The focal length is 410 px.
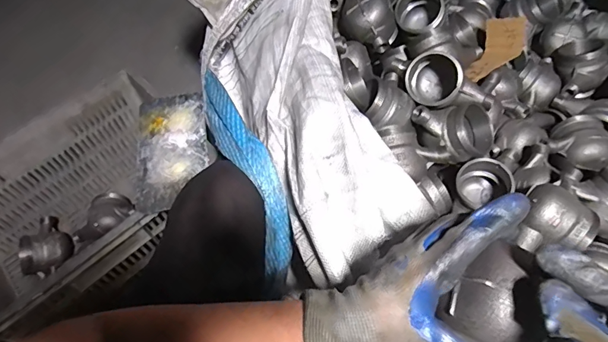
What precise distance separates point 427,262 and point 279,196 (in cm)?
23.6

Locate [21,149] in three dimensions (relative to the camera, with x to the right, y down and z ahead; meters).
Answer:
(-0.515, -0.038, 0.747)

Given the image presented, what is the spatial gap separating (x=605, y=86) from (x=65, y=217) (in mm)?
1124

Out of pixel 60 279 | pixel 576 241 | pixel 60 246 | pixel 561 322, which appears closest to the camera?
pixel 561 322

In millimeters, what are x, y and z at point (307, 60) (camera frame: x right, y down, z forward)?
(4, -135, 502)

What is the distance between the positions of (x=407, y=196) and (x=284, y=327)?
0.630 feet

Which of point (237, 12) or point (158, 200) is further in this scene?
point (158, 200)

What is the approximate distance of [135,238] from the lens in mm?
672

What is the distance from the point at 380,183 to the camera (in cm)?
41.0

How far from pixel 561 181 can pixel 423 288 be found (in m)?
0.399

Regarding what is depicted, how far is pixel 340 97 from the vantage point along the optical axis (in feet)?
1.465

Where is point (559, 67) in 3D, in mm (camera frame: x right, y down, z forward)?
(478, -194, 769)

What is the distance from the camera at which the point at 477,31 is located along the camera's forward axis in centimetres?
75.5

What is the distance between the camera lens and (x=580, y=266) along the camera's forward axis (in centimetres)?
23.4

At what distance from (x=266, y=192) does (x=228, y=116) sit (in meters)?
0.117

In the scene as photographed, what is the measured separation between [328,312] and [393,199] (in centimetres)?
15.7

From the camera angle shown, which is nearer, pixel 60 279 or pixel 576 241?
pixel 576 241

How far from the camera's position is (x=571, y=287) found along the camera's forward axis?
0.232 metres

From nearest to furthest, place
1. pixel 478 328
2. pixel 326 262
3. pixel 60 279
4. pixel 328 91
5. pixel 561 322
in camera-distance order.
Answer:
pixel 561 322 < pixel 478 328 < pixel 326 262 < pixel 328 91 < pixel 60 279

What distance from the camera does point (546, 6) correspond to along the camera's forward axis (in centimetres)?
76.0

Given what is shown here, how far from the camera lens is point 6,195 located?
79.0 cm

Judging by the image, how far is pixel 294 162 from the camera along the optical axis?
17.43 inches

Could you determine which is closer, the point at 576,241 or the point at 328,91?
the point at 328,91
